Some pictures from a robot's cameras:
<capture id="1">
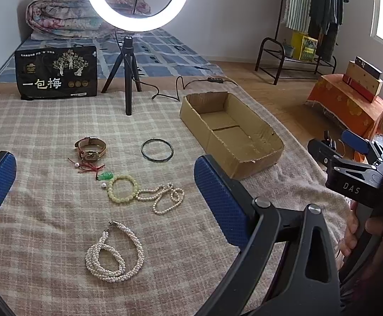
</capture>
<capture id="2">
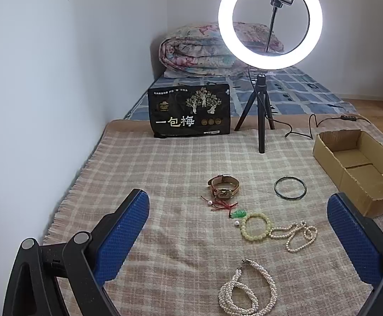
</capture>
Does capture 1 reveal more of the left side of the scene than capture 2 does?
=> No.
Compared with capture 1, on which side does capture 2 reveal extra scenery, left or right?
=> Left.
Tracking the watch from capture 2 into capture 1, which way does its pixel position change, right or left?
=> Left.
